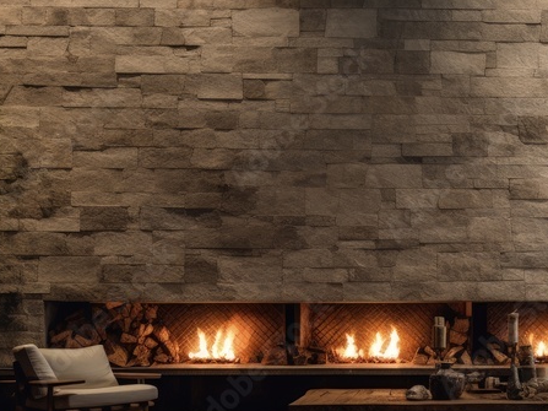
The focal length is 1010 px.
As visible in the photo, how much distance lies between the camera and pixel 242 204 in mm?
8222

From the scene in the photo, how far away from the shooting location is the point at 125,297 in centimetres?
825

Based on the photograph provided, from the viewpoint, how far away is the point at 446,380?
20.9ft

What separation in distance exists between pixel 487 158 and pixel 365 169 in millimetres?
986

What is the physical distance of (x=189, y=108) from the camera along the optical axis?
27.2 ft

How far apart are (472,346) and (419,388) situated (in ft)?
6.39

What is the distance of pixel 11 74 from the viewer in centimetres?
844

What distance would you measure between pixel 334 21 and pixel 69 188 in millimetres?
2514

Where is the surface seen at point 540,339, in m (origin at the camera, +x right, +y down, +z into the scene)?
(2.24, 1.13, 8.37)

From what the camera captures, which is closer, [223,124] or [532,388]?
[532,388]

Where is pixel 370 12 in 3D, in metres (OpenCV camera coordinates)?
(0.79, -1.57, 8.24)

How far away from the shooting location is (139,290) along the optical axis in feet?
27.0

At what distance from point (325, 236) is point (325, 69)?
135cm

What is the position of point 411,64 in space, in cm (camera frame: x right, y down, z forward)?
(111, -114, 819)

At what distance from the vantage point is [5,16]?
847cm

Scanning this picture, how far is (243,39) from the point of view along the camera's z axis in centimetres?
832

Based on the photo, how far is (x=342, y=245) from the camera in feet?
26.7

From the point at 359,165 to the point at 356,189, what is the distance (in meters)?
0.20

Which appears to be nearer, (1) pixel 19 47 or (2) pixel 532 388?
(2) pixel 532 388

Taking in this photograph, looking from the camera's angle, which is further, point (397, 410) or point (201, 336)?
point (201, 336)

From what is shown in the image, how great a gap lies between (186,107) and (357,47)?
1.46m
